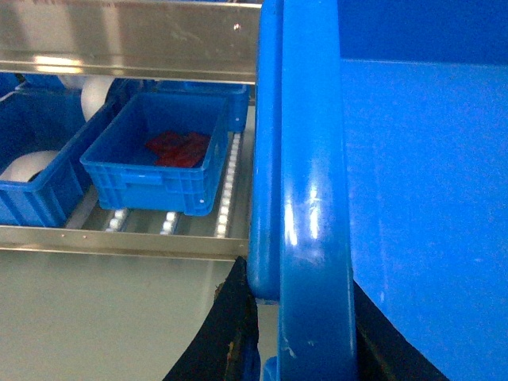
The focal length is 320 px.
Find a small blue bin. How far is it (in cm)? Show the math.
Position in the image: (128, 180)
Opposite edges: (91, 146), (224, 157)
Apparent size = √((224 − 91)² + (157 − 146)²) = 133 px
Actual size ≈ 34.8 cm
Distance from the camera = focal length × actual size ÷ apparent size = 320 × 34.8 ÷ 133 = 83.7 cm
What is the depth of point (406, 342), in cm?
6.5
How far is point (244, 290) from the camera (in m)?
0.084
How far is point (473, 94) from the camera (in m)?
0.265
